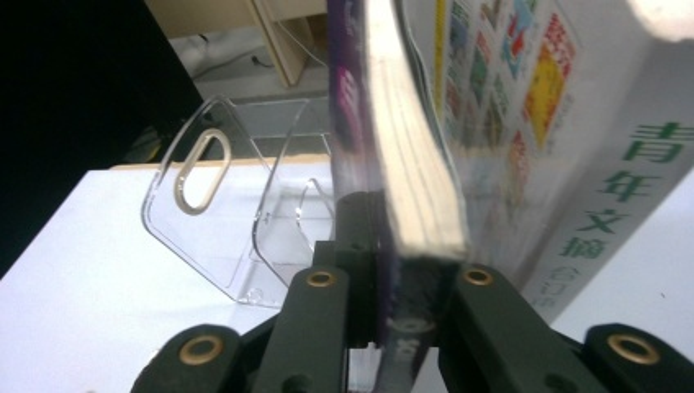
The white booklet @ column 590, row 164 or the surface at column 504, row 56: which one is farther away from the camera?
The surface at column 504, row 56 is further.
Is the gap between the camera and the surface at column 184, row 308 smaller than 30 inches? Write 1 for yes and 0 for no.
1
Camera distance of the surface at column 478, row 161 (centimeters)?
Maybe 16.1 centimeters.
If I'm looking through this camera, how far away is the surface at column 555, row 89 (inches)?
I'd say 3.4 inches.
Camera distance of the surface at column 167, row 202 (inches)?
The surface at column 167, row 202 sits about 10.6 inches away.
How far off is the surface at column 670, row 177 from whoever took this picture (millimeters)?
Somewhere near 65 millimeters.
